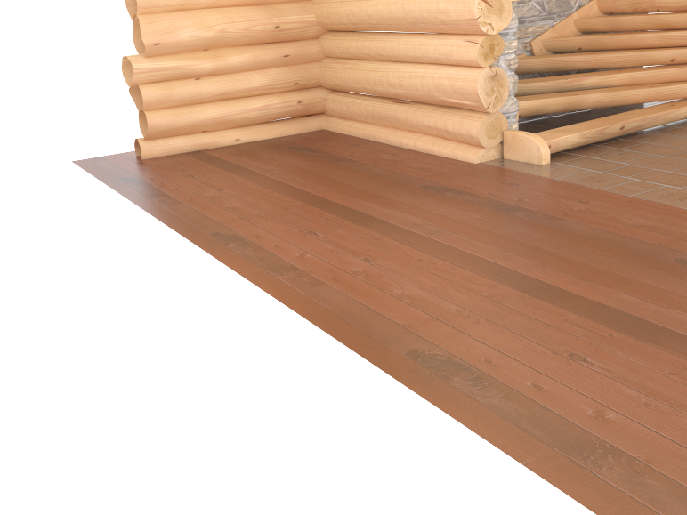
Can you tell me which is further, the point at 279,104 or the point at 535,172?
the point at 279,104

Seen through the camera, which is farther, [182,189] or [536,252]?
[182,189]

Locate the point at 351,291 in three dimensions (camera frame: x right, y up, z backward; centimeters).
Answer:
(5, -20, -463)

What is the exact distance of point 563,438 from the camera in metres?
2.98

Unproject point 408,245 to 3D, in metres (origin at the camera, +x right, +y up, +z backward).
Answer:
(0.44, 0.08, -5.34)

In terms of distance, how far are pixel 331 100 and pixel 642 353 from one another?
6.92 meters

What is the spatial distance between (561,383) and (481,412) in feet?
1.38

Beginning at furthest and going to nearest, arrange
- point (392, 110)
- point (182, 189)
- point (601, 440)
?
point (392, 110), point (182, 189), point (601, 440)

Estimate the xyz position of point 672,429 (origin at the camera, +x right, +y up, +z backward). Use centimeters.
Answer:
(126, -66, -297)

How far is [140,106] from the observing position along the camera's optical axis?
922 cm

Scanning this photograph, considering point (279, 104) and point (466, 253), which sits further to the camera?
point (279, 104)

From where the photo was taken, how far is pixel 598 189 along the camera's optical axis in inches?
248

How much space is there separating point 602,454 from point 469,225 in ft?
9.75

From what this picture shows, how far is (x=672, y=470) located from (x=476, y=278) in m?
2.06

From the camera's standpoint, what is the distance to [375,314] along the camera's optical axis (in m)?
4.27

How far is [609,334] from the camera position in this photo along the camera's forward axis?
3.79m

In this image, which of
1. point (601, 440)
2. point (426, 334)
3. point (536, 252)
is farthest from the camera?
point (536, 252)

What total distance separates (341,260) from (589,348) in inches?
76.9

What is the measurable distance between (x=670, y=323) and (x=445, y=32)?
4638 millimetres

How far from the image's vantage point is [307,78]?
982cm

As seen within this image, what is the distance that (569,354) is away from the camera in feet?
11.9

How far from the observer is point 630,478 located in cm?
271

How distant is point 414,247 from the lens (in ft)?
17.4
